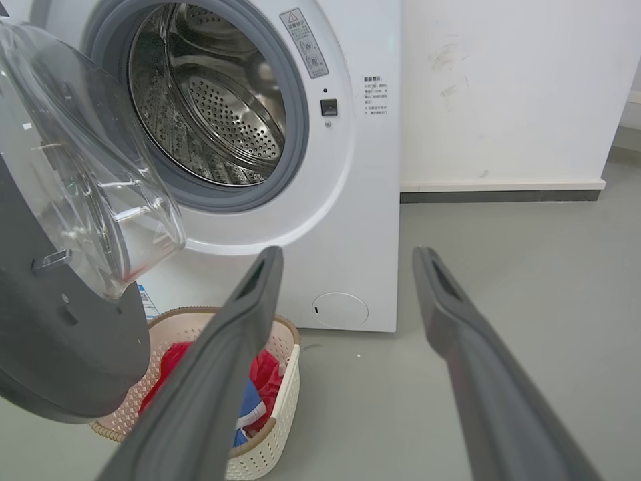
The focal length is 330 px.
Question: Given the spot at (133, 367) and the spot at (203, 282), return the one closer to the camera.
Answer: Of the spot at (133, 367) and the spot at (203, 282), the one in front from the camera's view is the spot at (133, 367).

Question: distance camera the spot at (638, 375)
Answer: From the viewpoint of this photo, the spot at (638, 375) is 21.9 inches away.

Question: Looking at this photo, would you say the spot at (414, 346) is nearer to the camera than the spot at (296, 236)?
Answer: No

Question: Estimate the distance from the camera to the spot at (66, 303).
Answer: The spot at (66, 303) has a depth from the camera of 9.1 inches.

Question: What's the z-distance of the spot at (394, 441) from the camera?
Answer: The image puts the spot at (394, 441) at a depth of 21.2 inches.

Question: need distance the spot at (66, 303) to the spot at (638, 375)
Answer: Going straight from the spot at (66, 303) to the spot at (638, 375) covers 33.4 inches.

